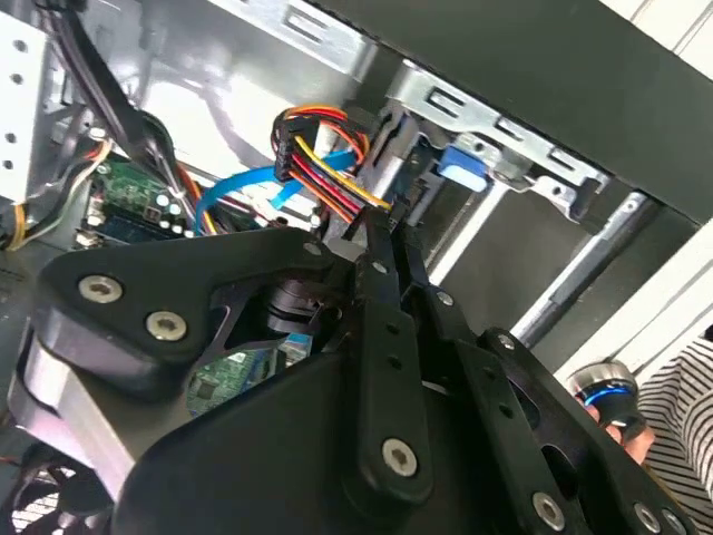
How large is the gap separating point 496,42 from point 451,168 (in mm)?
42

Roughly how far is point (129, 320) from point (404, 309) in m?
0.081

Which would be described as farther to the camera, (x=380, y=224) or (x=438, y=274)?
(x=438, y=274)

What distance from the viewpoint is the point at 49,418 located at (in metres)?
0.073

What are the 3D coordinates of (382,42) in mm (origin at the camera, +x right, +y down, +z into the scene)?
(8, -63, 124)

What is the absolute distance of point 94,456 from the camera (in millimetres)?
66

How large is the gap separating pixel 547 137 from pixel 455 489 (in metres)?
0.112

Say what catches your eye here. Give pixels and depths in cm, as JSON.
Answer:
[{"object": "striped sleeve", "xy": [681, 411], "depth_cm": 70.1}]

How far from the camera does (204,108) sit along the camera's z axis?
296 millimetres

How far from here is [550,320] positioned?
179mm

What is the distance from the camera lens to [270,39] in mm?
275

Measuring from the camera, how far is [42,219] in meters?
0.315

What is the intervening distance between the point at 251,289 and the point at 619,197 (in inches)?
5.21

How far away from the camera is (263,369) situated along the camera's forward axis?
35.3 cm

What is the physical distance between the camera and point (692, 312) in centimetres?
40.2

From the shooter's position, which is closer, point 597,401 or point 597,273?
point 597,273

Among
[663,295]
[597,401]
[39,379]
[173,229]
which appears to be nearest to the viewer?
[39,379]

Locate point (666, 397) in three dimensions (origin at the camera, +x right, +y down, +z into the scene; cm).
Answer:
(51.1, 21.6, 71.5)
